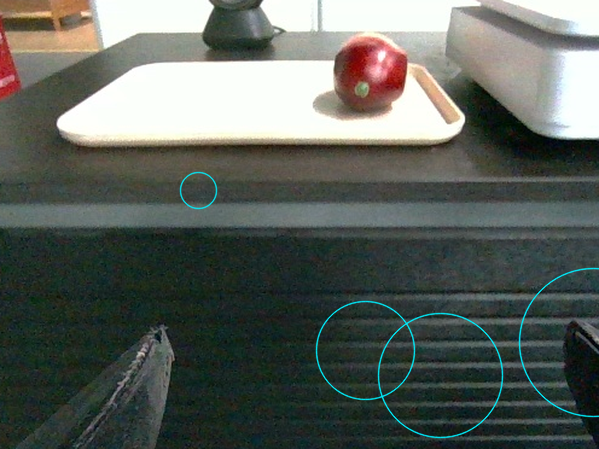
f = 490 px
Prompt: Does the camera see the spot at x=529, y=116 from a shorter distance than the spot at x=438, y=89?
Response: yes

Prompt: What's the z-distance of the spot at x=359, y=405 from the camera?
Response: Maybe 38.2cm.

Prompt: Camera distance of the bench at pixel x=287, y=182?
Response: Maybe 30.5cm.

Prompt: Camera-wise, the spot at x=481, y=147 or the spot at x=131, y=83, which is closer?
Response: The spot at x=481, y=147, by the look of it.

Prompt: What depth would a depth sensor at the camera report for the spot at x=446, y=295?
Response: It's 33.1cm away.

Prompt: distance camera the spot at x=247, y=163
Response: Somewhere near 33.1cm.

